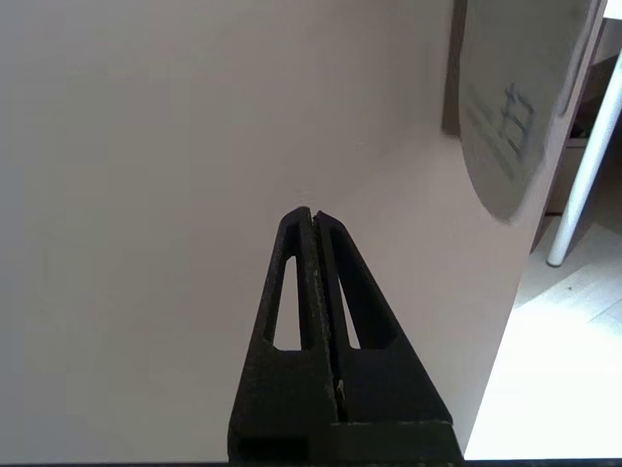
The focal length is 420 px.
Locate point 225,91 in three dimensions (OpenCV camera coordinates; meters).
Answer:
(-0.046, -0.074, 0.220)

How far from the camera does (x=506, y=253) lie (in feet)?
1.310

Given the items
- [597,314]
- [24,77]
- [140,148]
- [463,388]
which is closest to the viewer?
[24,77]

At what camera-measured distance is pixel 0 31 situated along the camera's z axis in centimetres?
17.0

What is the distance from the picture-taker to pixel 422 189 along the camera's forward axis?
1.022 feet

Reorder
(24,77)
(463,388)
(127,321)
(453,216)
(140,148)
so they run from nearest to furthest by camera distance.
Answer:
(24,77) < (140,148) < (127,321) < (453,216) < (463,388)

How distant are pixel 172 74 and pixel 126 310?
16.2cm

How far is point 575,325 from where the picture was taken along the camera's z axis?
1.183 m

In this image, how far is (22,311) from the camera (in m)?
0.245

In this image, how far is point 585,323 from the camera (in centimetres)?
118.3

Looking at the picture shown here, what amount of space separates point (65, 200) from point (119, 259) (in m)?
0.050

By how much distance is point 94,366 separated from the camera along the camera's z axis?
290 mm

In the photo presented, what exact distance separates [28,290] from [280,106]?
0.188m

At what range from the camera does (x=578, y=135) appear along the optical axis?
1.332 m

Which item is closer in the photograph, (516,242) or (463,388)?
(516,242)

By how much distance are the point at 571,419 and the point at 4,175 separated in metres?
1.179

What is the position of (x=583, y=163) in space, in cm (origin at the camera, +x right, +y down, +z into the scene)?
(67.8, -17.5, 112.3)

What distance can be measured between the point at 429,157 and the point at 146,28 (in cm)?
19.4

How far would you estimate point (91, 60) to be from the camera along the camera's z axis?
0.619 ft

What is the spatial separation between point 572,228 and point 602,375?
15.61 inches

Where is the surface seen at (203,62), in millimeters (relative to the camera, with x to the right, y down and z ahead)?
(-54, -85, 208)

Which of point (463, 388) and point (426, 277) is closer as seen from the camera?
point (426, 277)

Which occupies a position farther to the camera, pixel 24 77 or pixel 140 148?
pixel 140 148
